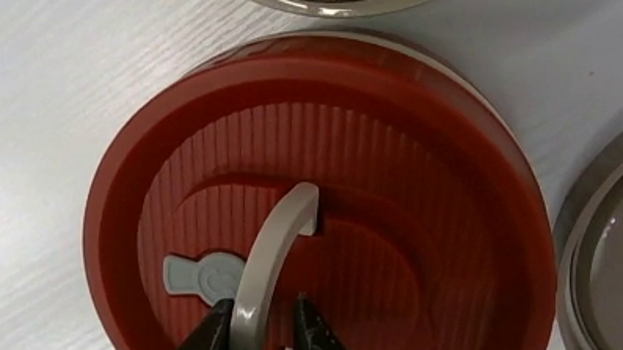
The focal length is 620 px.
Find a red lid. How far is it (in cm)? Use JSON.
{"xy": [427, 266], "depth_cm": 14.1}
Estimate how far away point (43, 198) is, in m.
0.23
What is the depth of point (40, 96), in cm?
21.5
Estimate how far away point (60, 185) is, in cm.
22.8
